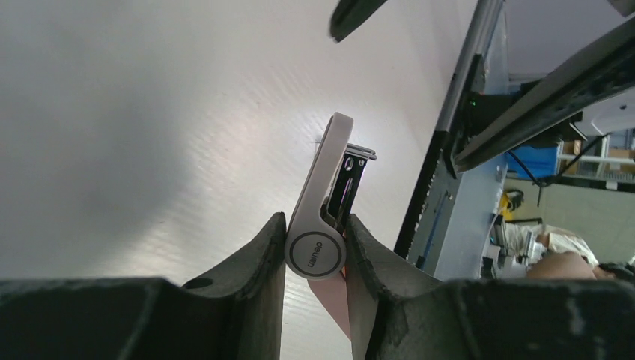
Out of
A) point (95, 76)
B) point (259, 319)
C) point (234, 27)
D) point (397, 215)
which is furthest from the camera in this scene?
point (397, 215)

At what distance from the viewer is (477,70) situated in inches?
19.37

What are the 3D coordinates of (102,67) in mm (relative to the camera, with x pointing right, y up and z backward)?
(-81, 43, -119)

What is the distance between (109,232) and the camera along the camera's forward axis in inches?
5.05

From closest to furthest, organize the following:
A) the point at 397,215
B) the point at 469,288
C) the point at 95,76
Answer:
the point at 469,288, the point at 95,76, the point at 397,215

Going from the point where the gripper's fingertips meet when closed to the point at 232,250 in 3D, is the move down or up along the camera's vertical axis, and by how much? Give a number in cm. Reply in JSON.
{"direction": "down", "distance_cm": 2.0}

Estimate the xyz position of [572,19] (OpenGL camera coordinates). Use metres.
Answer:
(0.488, 0.315, -0.618)

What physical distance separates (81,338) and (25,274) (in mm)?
112

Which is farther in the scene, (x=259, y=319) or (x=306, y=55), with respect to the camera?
(x=306, y=55)

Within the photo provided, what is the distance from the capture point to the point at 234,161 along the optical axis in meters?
0.172

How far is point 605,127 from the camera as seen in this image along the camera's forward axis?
36.9 centimetres

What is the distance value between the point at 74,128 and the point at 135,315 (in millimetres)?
113

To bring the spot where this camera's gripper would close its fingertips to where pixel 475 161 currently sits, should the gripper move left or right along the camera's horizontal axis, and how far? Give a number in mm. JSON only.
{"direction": "right", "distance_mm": 57}

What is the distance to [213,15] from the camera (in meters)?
0.151

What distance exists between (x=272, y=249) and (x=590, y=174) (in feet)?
15.516

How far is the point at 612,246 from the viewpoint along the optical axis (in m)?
3.496

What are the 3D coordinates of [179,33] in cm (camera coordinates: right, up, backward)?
(-6.1, 6.5, -14.0)

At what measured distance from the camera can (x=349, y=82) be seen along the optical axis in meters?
0.247

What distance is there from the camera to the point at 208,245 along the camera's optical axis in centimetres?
16.6

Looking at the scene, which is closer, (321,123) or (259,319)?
(259,319)

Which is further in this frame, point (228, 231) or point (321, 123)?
point (321, 123)

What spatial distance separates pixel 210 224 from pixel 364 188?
15.6 cm

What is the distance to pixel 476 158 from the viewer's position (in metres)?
0.112

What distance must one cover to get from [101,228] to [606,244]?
15.553 ft

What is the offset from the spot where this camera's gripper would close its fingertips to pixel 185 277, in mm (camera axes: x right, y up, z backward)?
(-64, -29, -9)

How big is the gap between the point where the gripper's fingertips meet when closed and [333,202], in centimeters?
2.3

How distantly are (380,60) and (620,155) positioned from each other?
4.435 meters
